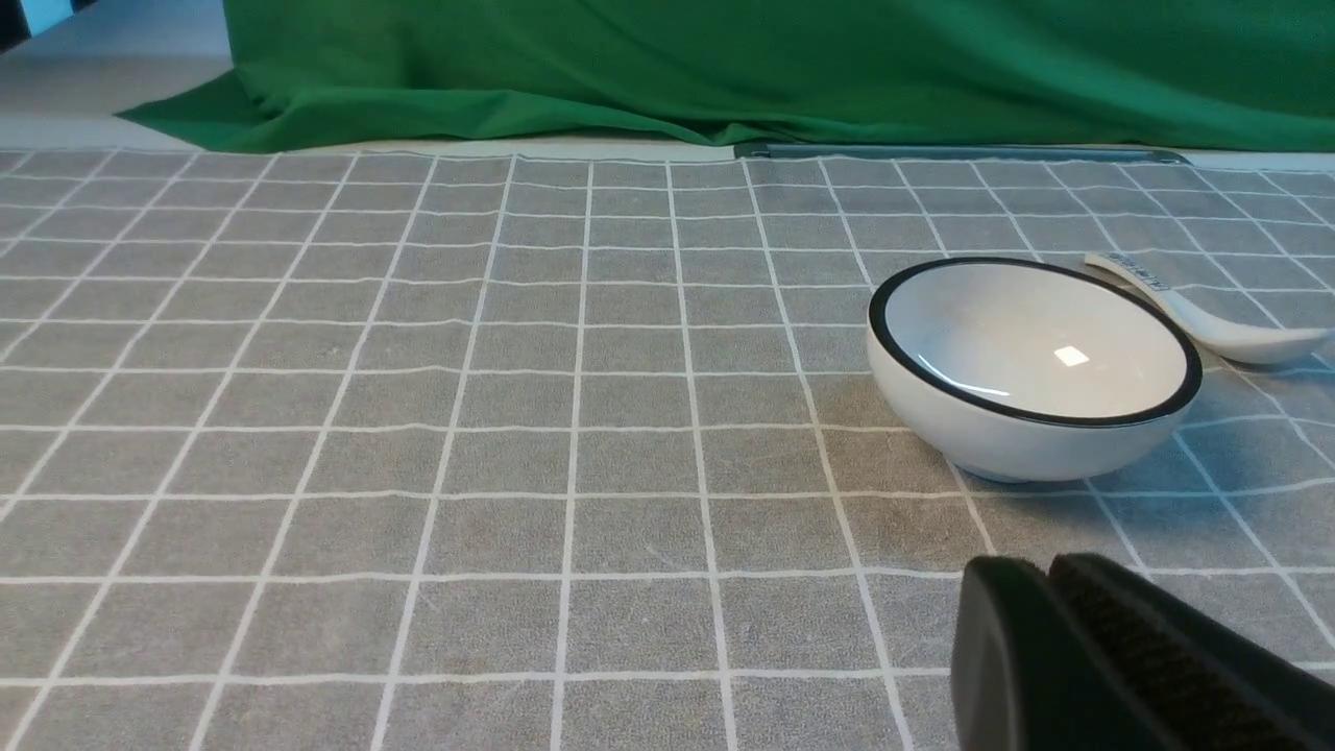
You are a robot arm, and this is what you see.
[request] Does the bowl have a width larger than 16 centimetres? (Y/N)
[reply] N
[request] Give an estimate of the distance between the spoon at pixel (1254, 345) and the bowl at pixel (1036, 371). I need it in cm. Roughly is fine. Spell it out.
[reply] Twelve centimetres
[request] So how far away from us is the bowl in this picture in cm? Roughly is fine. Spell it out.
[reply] Thirty-eight centimetres
